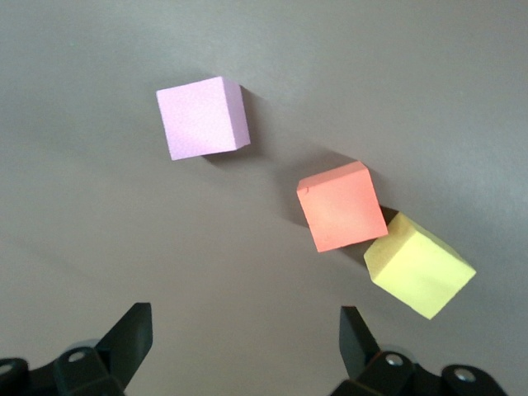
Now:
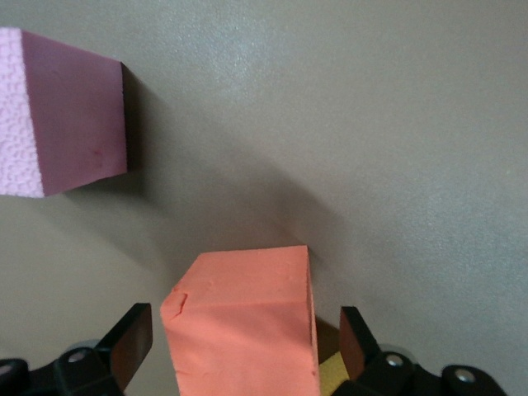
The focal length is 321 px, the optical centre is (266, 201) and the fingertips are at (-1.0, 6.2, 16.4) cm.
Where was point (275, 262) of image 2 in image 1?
[344, 169]
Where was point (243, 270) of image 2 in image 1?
[328, 175]
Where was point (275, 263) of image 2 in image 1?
[345, 169]
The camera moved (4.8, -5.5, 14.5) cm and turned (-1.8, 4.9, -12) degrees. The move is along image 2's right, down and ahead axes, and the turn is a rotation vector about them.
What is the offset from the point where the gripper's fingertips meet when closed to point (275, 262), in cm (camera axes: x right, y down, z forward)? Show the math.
Match in image 1: (344, 169)
Lens distortion: small
Without the rotation = (344, 169) rotated by (1.8, -4.9, 12) degrees = (322, 173)
Disparity in y = 173 − 262 = -89 px
Pixels from centre = 173 − 201 = -28 px
Depth = (focal length × move down − pixels from centre × move ahead) / disparity = (321 × (-5.5) − (-28) × 14.5) / (-89) = (-1765.5 − (-406)) / (-89) = -1359.5 / (-89) = 15.3 cm
Right of the camera = (x − centre x) × depth / focal length = (275 − 266) × 15.3 / 321 = 0.4 cm
Down from the camera = (y − centre y) × depth / focal length = (262 − 201) × 15.3 / 321 = 2.9 cm
Offset = (right, down, depth) − fingertips = (0.4, 2.9, 15.3) − (-1.0, 6.2, 16.4) = (1.4, -3.3, -1.1) cm
Between the fingers? no
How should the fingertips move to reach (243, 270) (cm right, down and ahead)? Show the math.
Match in image 1: (328, 175)
Lens distortion: small
Without the rotation = (328, 175) rotated by (1.8, -4.9, 12) degrees = (305, 176)
Disparity in y = 176 − 270 = -94 px
Pixels from centre = 176 − 201 = -25 px
Depth = (focal length × move down − pixels from centre × move ahead) / disparity = (321 × (-5.5) − (-25) × 14.5) / (-94) = (-1765.5 − (-362.5)) / (-94) = -1403 / (-94) = 14.9 cm
Right of the camera = (x − centre x) × depth / focal length = (243 − 266) × 14.9 / 321 = -1.1 cm
Down from the camera = (y − centre y) × depth / focal length = (270 − 201) × 14.9 / 321 = 3.2 cm
Offset = (right, down, depth) − fingertips = (-1.1, 3.2, 14.9) − (-1.0, 6.2, 16.4) = (-0.1, -3.0, -1.5) cm
Between the fingers? no
